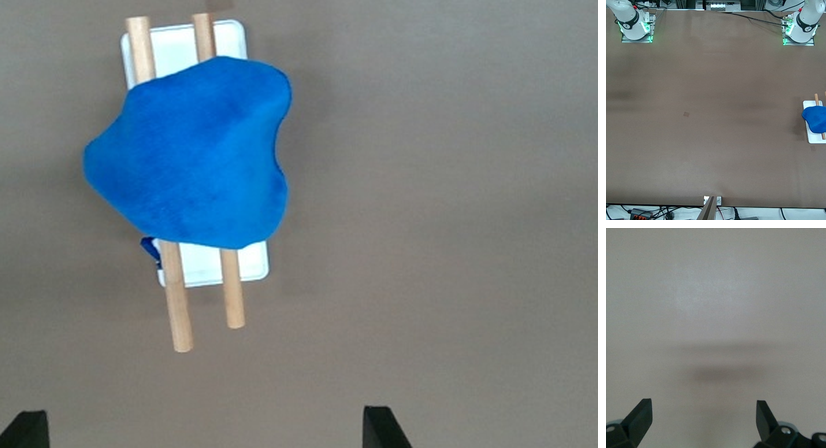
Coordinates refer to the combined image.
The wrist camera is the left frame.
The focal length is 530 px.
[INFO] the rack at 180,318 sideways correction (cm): left: 3.6
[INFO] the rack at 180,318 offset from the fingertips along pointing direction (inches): 8.9
